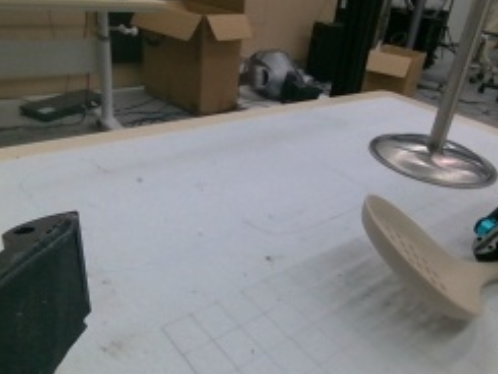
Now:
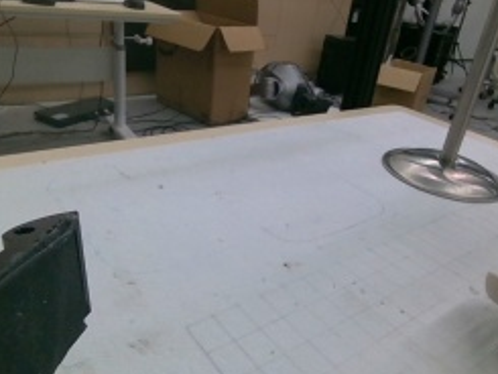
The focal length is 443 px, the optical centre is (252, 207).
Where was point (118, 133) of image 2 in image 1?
[106, 125]
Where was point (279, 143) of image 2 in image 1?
[264, 132]
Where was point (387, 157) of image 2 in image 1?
[374, 144]
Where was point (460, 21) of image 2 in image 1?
[449, 5]
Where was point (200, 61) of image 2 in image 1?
[187, 51]
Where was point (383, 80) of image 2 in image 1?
[372, 66]
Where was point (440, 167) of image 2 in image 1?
[428, 153]
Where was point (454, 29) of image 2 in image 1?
[443, 13]
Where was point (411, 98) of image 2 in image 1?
[401, 84]
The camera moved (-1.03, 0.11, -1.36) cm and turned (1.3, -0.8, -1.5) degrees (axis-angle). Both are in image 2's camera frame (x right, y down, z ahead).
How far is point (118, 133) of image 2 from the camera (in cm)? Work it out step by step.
Match in image 1: (106, 125)
Lens distortion: small
With the camera's turn undone = (106, 125) rotated by (-1.3, 0.8, 1.5) degrees = (115, 132)
Shift in x = 115 − 118 = -3 px, too small to triangulate
Estimated depth ≈ 207.6 cm
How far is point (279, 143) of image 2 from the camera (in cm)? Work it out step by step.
Match in image 1: (264, 132)
Lens distortion: small
With the camera's turn undone = (264, 132) rotated by (-1.3, 0.8, 1.5) degrees = (272, 143)
Shift in x = 272 − 279 = -7 px, too small to triangulate
Estimated depth ≈ 57.3 cm
